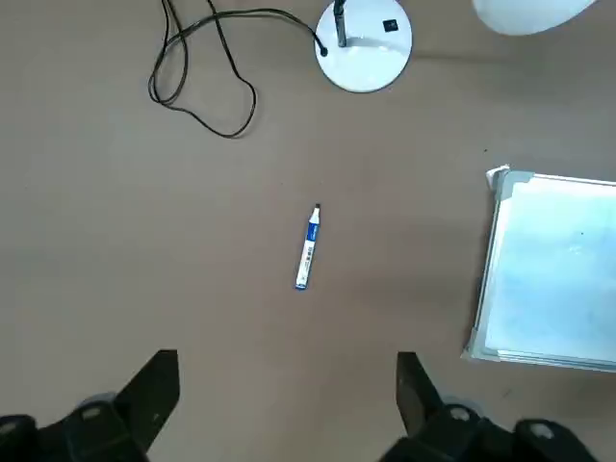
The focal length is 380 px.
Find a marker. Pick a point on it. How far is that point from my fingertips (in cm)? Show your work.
Where the fingertips would meet: at (289, 357), depth ≈ 15.6 cm
Marker: at (313, 223), depth ≈ 57.2 cm
Forward = object depth - fingertip depth = 57.2 - 15.6 = 41.6 cm
Right of the fingertips ≈ 1.4 cm
Down from the fingertips ≈ -7.0 cm
Total distance = √(forward² + right² + down²) = √(41.6² + 1.4² + (-7.0)²) = 42.2 cm
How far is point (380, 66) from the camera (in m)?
0.540
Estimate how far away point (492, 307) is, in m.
0.582
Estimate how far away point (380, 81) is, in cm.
54.4
